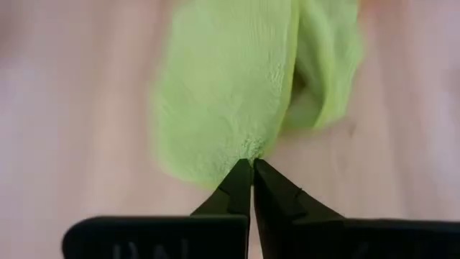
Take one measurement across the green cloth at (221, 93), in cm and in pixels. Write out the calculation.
Physical size: about 15.2 cm
Edge pixels: (151, 93), (348, 93)
Apparent size = 348 - 151 = 197 px
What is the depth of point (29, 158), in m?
0.18
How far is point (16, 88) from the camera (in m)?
0.20
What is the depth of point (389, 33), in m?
0.18
